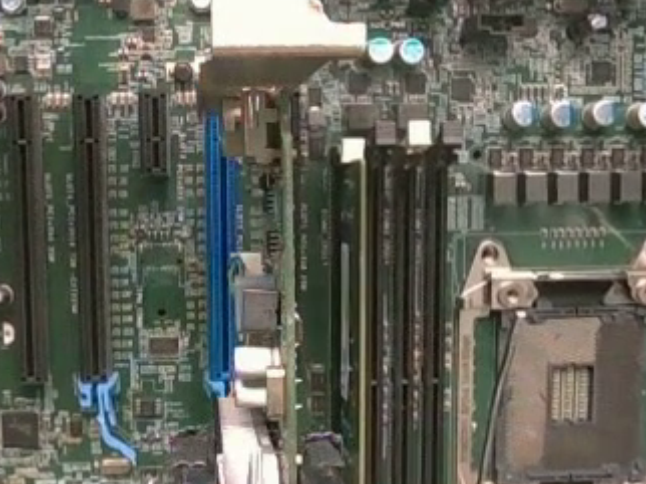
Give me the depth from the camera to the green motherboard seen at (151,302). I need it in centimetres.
Maybe 24.9 centimetres.

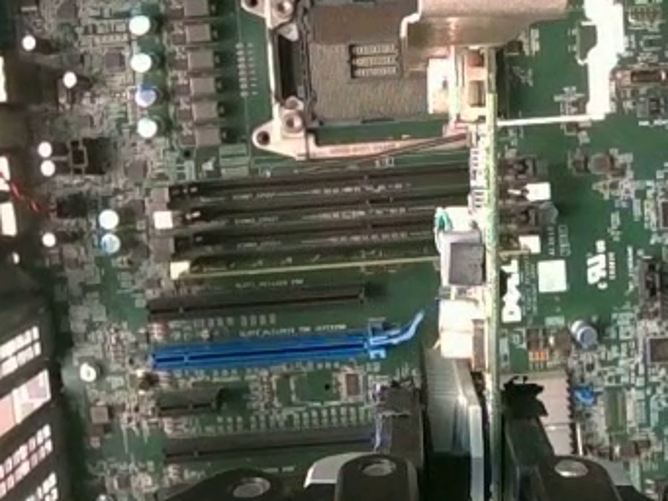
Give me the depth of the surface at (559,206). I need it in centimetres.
Maybe 31.4 centimetres.

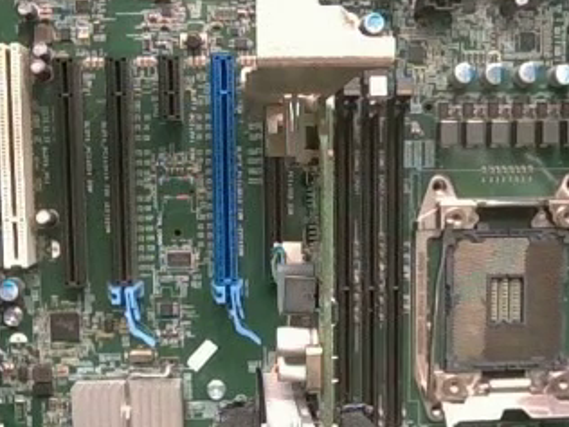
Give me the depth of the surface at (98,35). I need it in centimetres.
Maybe 27.8 centimetres.

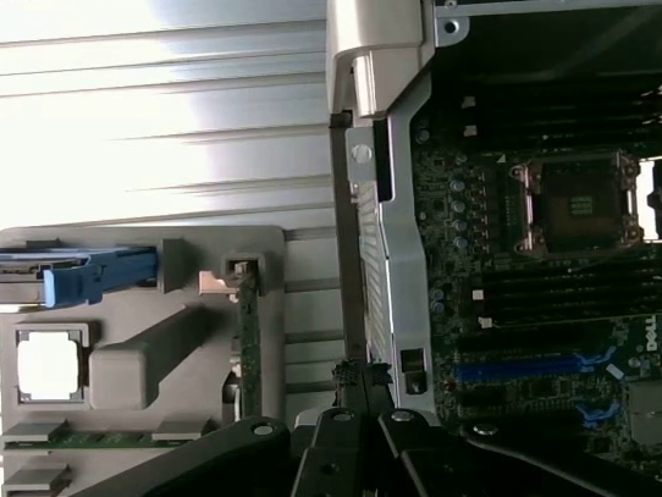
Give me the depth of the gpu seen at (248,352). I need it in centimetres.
Maybe 30.5 centimetres.

